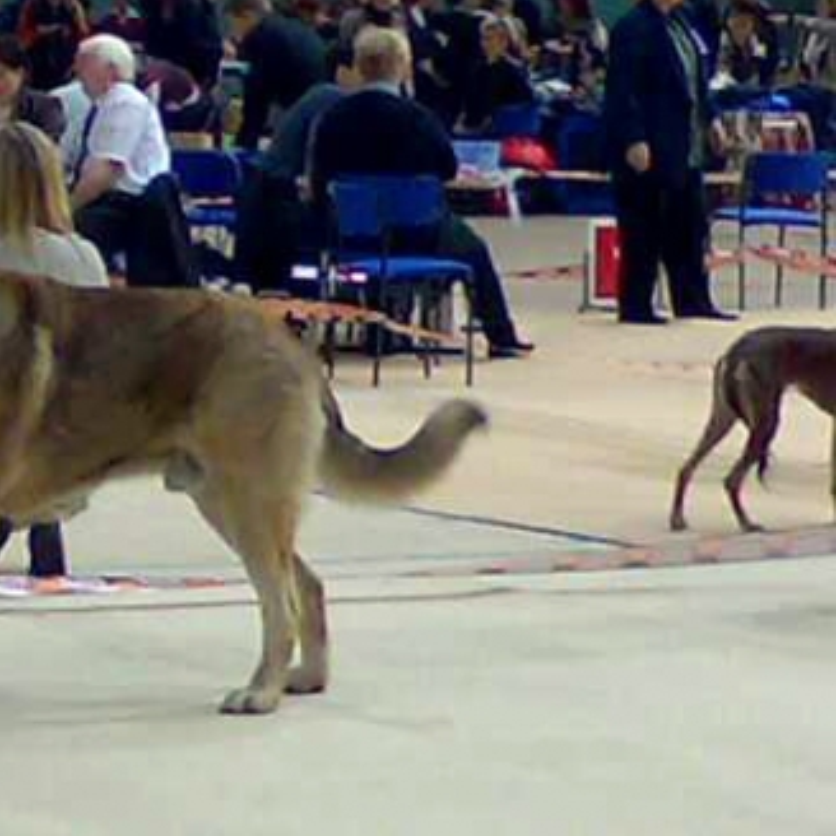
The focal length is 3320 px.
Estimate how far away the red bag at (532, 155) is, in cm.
2257.0
